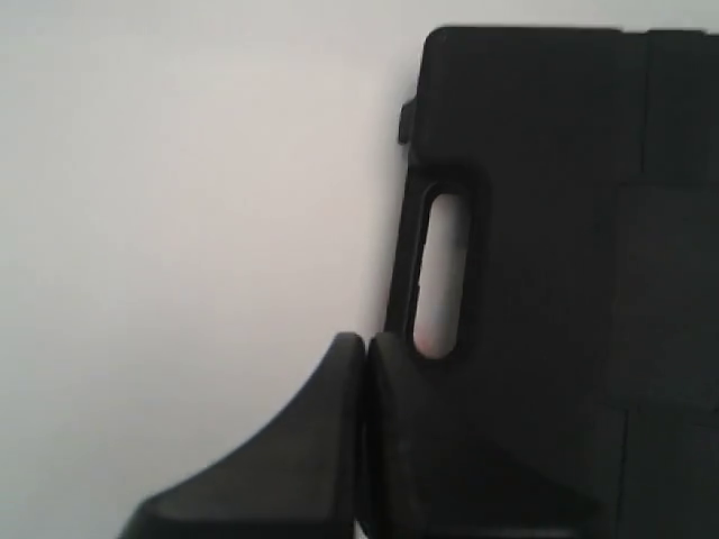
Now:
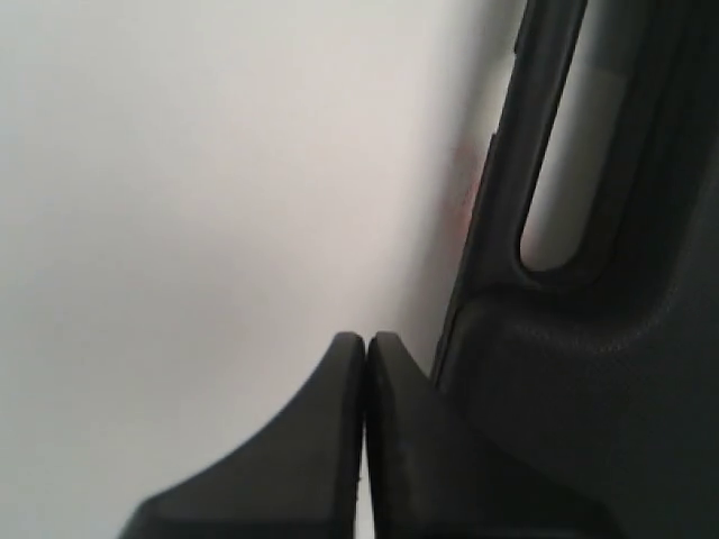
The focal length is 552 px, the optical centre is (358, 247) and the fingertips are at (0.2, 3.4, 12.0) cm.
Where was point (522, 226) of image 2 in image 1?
[412, 321]
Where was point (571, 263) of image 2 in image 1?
[449, 351]
